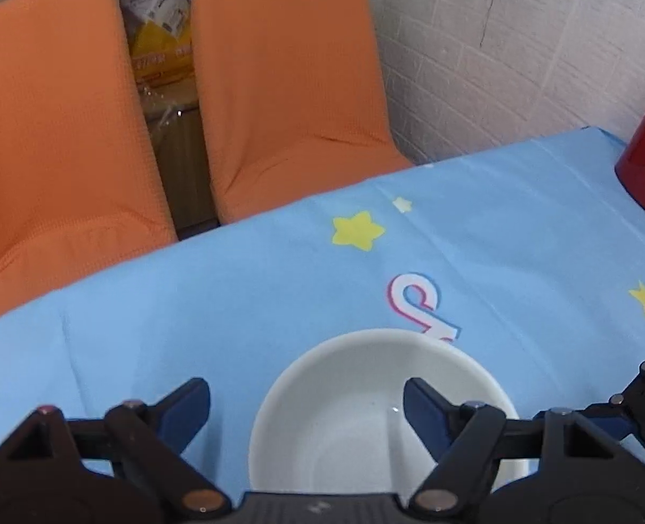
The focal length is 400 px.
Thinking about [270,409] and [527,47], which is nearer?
[270,409]

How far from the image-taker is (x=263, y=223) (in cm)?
27.3

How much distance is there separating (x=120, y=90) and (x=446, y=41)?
63.2 cm

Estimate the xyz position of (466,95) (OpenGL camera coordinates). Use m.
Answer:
(0.295, 0.347, -0.733)

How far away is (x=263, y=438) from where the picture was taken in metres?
0.137

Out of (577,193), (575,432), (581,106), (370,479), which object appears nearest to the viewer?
(575,432)

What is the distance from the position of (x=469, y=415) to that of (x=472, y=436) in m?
0.021

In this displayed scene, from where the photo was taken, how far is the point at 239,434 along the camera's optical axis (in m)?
0.178

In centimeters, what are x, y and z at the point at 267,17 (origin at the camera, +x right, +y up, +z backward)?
(-9.2, 41.6, -57.9)

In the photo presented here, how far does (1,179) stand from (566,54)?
36.20 inches

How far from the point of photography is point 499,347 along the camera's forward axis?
22.9cm

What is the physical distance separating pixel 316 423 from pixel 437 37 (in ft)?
2.719

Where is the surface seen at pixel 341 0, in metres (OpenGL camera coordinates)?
(0.035, 0.494, -0.631)

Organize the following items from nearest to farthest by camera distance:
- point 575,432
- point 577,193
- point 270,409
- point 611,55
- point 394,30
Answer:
point 575,432 → point 270,409 → point 577,193 → point 611,55 → point 394,30

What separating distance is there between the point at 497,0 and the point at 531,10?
77 millimetres

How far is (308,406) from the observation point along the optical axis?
0.535 feet

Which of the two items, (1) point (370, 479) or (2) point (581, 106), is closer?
(1) point (370, 479)

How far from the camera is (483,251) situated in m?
0.282

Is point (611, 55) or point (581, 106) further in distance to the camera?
point (581, 106)

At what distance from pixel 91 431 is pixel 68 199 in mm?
573

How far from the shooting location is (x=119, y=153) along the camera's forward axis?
0.517 m

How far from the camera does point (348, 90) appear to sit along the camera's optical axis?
28.44 inches

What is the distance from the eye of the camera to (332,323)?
22.8cm
